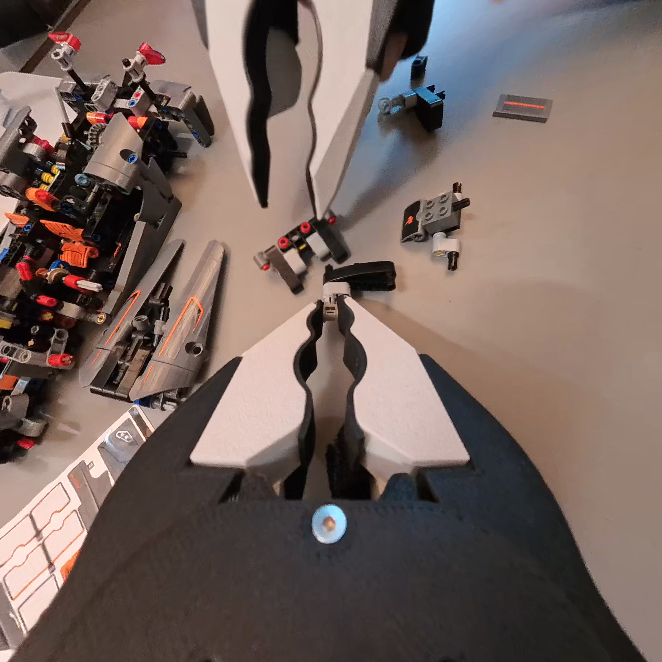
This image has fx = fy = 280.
Q: How far is the spot at pixel x=47, y=520 from where the picture was taken?
A: I'd say 15.4 cm.
Q: What's the distance to the spot at pixel x=371, y=1 from the camera position?
A: About 9.6 cm.
Q: What's the range from the camera to the spot at pixel x=320, y=6?
A: Its depth is about 10.1 cm.
Q: From where the camera stands, is the spot at pixel x=382, y=89 or the spot at pixel x=78, y=72 closer?
A: The spot at pixel x=382, y=89, by the look of it.
Q: Which one is farther, camera-wise: the spot at pixel x=216, y=378 or the spot at pixel x=85, y=430?
A: I'd go with the spot at pixel x=85, y=430.
Q: Kindly provide the distance between the spot at pixel x=78, y=72 and the spot at pixel x=320, y=6.
A: Around 33.9 cm, point to point.
Q: Estimate how far the spot at pixel x=216, y=378 lies from the spot at pixel x=85, y=430 in the physical scene.
A: Estimated: 14.5 cm.
